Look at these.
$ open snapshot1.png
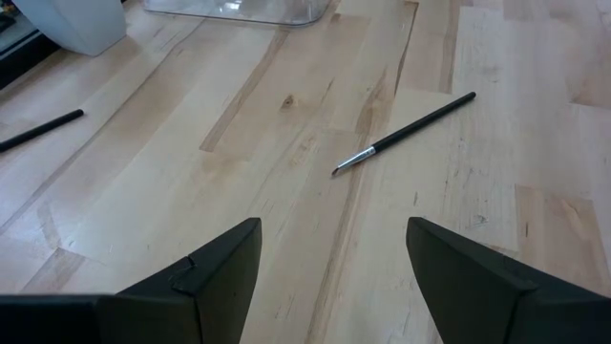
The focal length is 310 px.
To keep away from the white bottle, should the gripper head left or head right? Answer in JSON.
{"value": "right"}
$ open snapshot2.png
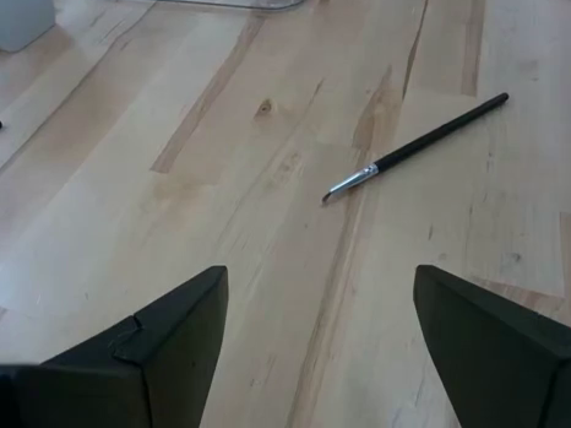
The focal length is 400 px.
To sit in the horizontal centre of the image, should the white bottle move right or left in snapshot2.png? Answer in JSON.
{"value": "right"}
